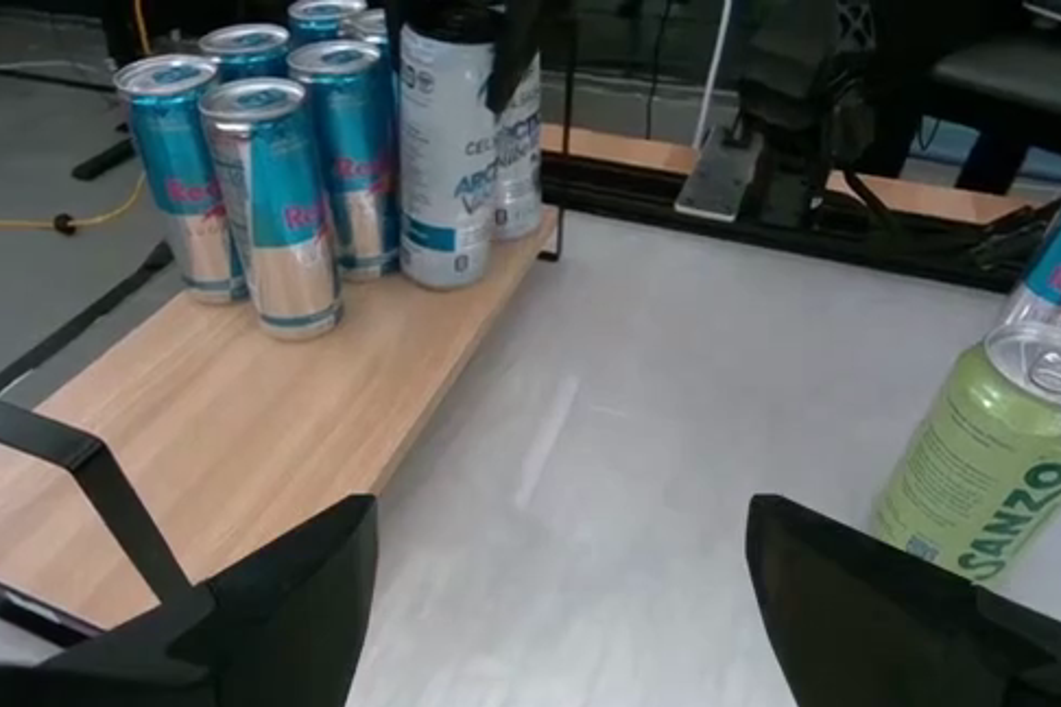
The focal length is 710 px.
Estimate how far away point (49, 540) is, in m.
0.31
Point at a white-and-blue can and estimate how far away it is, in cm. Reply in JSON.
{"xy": [247, 46], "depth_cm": 40.6}
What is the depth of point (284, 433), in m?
0.35
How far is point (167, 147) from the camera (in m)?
0.36
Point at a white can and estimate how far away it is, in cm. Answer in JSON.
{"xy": [446, 66], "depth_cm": 34.7}
